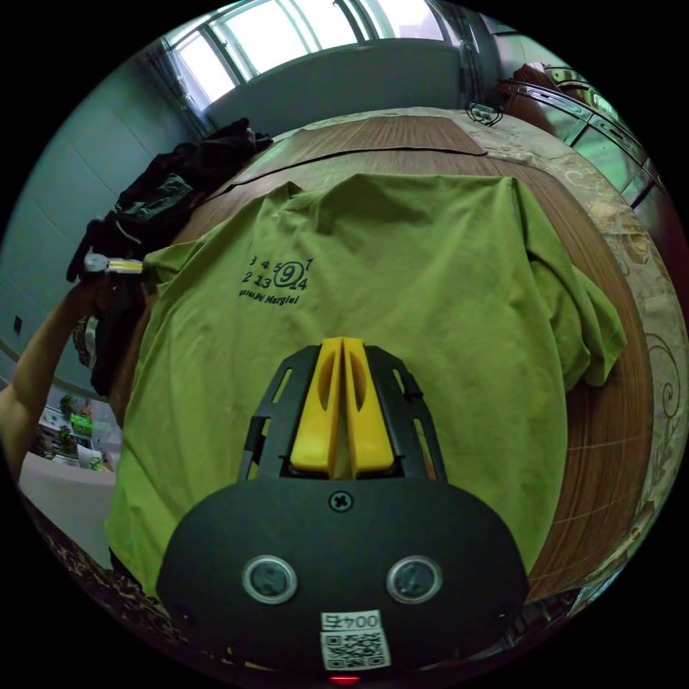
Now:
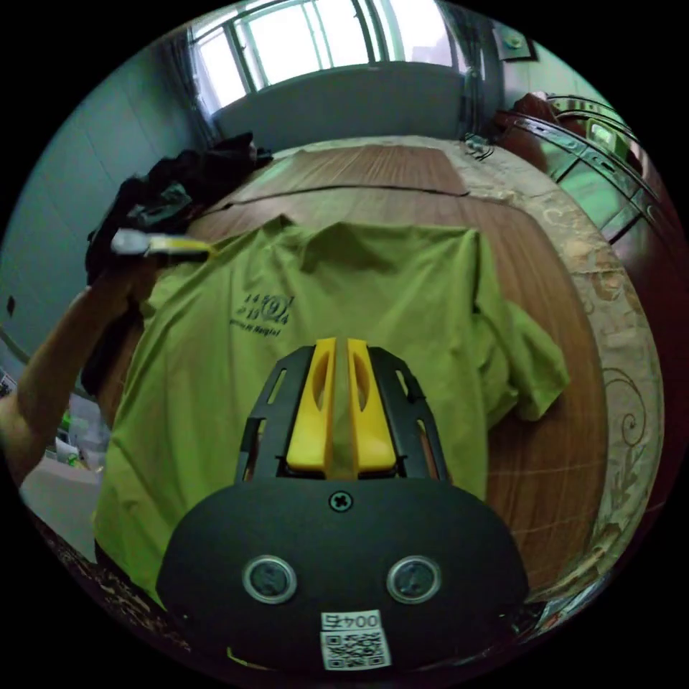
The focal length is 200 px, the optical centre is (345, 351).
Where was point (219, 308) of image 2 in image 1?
[226, 284]
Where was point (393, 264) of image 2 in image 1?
[425, 214]
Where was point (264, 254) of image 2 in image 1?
[272, 221]
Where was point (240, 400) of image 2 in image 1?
[254, 379]
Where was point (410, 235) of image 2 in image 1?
[438, 184]
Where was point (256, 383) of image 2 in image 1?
[273, 361]
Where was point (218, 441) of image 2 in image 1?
[231, 436]
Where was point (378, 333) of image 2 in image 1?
[421, 288]
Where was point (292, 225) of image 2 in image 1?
[301, 191]
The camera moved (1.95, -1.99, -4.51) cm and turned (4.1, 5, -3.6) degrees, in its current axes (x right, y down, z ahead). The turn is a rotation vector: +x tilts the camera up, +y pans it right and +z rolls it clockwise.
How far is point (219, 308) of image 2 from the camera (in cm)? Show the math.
In image 1: (226, 284)
Lens distortion: too large to triangulate
Depth ≈ 27.8 cm
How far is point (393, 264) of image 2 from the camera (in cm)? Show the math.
In image 1: (425, 214)
Lens distortion: too large to triangulate
Depth ≈ 24.8 cm
